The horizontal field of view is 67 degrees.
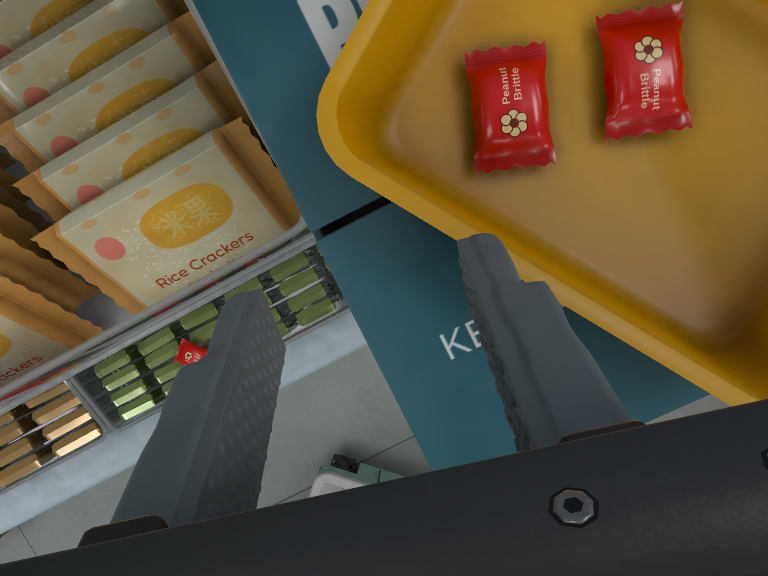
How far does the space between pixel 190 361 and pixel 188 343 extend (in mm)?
24

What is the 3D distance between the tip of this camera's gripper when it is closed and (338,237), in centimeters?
11.1

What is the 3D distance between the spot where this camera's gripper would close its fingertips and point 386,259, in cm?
10.8

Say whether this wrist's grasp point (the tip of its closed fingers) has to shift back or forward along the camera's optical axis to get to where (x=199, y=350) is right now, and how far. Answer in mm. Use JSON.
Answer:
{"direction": "forward", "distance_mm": 604}

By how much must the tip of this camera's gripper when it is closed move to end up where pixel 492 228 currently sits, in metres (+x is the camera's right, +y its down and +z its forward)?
(0.047, -0.026, 0.079)

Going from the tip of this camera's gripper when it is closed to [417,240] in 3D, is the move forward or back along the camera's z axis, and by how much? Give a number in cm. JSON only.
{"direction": "forward", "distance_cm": 10.5}

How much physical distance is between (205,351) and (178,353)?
0.125 feet

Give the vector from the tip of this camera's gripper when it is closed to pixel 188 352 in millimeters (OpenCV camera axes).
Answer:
(-250, 82, 604)

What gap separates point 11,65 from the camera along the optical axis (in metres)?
0.401

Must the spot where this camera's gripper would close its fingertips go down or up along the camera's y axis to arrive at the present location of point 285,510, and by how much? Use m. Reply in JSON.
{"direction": "down", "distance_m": 0.023}

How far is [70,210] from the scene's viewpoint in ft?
1.410

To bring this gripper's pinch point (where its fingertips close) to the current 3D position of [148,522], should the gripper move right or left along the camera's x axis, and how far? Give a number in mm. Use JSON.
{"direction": "left", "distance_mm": 29}

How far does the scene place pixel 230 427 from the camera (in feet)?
0.355

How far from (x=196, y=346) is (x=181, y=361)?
2.9 cm

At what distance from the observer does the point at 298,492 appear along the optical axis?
1280 millimetres

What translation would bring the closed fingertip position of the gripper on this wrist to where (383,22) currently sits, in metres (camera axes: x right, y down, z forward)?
(0.004, -0.092, 0.045)

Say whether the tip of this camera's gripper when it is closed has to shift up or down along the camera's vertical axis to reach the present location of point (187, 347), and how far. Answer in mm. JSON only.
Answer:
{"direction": "down", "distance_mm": 75}

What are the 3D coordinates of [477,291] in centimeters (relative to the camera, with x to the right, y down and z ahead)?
(2.0, 0.1, 12.2)

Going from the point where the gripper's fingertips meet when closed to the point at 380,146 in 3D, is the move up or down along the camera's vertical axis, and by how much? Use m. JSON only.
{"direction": "up", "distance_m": 0.062}

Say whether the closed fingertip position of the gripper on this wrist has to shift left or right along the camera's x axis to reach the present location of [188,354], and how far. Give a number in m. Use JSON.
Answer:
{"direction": "left", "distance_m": 0.250}
